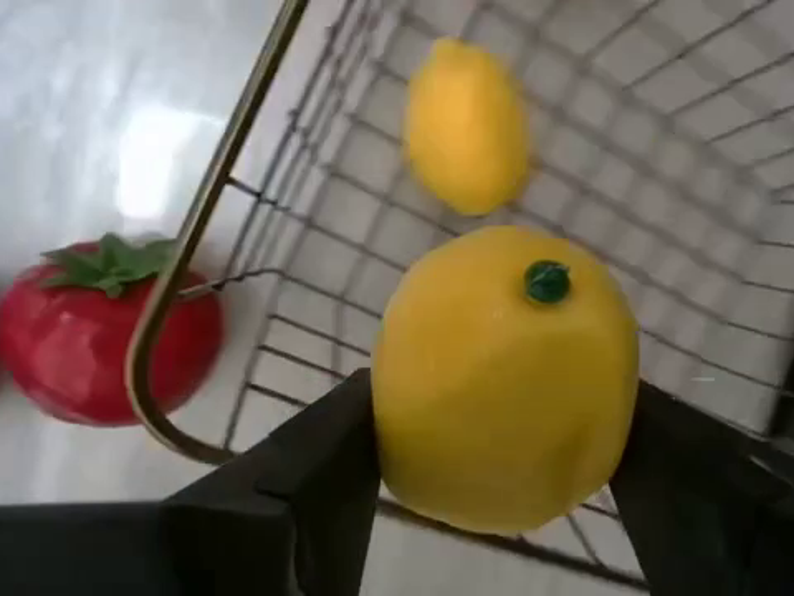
Input: To aim at the yellow lemon, where should the TCP go, across and up or down?
a) left: 0.1 cm and up: 4.9 cm
b) left: 0.1 cm and down: 4.9 cm
Output: a
Input: Determine how far the end effector tips are from the yellow round fruit.
a) 3.5 cm
b) 0.8 cm
c) 1.6 cm
Output: a
Input: What advance is still needed to bring the fingertips level with the yellow lemon?
a) 85.9 cm
b) 11.1 cm
c) 43.5 cm
d) 22.0 cm
Output: b
Input: Is the red tomato found on the right side of the jaws from the camera's view?
a) Yes
b) No
Output: b
Input: Along the tool's pointing axis, how far past the tip is the red tomato?
a) 2.6 cm
b) 1.2 cm
c) 0.5 cm
d) 5.7 cm
Output: d
